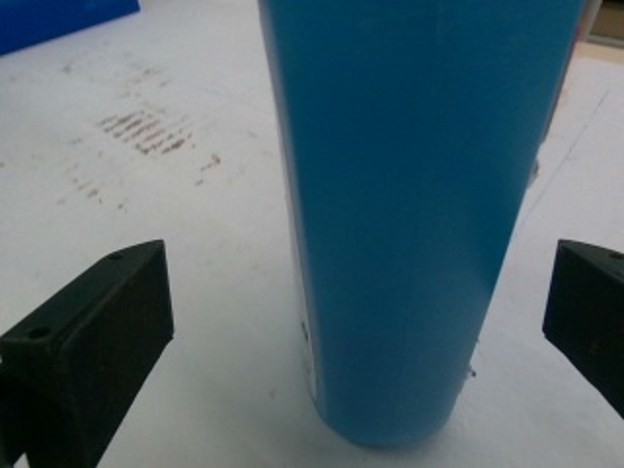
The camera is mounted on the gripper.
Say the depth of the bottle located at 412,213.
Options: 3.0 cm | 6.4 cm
6.4 cm

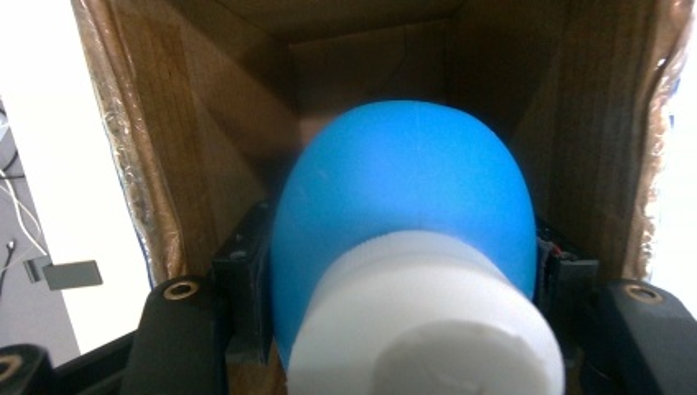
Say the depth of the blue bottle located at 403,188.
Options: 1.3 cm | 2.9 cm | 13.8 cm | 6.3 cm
6.3 cm

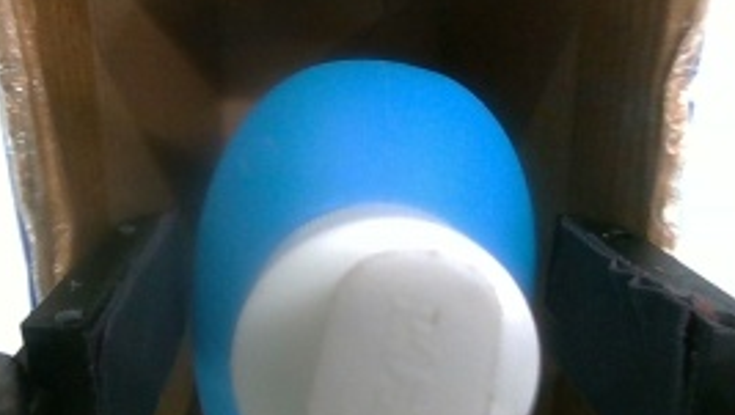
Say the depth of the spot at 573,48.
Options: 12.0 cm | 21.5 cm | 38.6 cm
12.0 cm

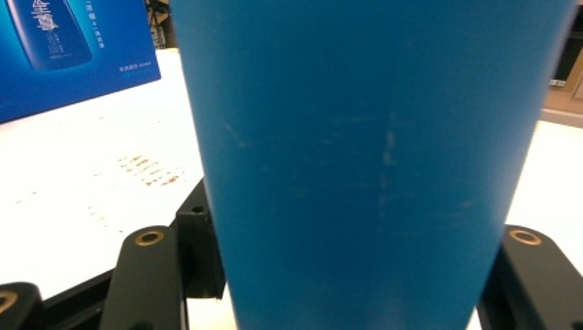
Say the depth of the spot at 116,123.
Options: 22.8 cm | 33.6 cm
33.6 cm

